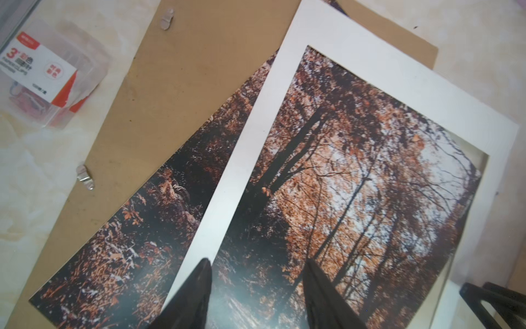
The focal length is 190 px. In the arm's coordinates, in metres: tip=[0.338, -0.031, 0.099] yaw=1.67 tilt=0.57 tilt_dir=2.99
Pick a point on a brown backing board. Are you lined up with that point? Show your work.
Brown backing board: at (194, 62)
Going straight down, the gripper lands at: (240, 228)
Offset right in the picture ≈ -0.045 m
Offset up in the picture ≈ 0.154 m
Picture right, in the arm's axes = (cos(yaw), sin(yaw)) = (cos(1.67), sin(1.67)) = (-0.099, 0.995)
Picture up, in the arm's axes = (-sin(yaw), cos(yaw)) = (-0.995, -0.099)
Move = offset right × picture right + offset up × picture up = -0.045 × (-0.099, 0.995) + 0.154 × (-0.995, -0.099) = (-0.149, -0.060) m
Goal = tip + move = (0.338, -0.031) + (-0.149, -0.060) = (0.189, -0.091) m
Length of the move = √((-0.149)² + (-0.060)²) = 0.161 m
Lined up (within 0.02 m)? 0.161 ≥ 0.02, so no
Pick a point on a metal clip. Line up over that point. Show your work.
Metal clip: at (83, 174)
Going straight down, the gripper lands at: (240, 228)
Offset right in the picture ≈ -0.139 m
Offset up in the picture ≈ 0.050 m
Picture right, in the arm's axes = (cos(yaw), sin(yaw)) = (cos(1.67), sin(1.67)) = (-0.099, 0.995)
Picture up, in the arm's axes = (-sin(yaw), cos(yaw)) = (-0.995, -0.099)
Move = offset right × picture right + offset up × picture up = -0.139 × (-0.099, 0.995) + 0.050 × (-0.995, -0.099) = (-0.036, -0.143) m
Goal = tip + move = (0.338, -0.031) + (-0.036, -0.143) = (0.302, -0.174) m
Length of the move = √((-0.036)² + (-0.143)²) = 0.147 m
Lined up already (within 0.02 m)? 0.147 ≥ 0.02, so no
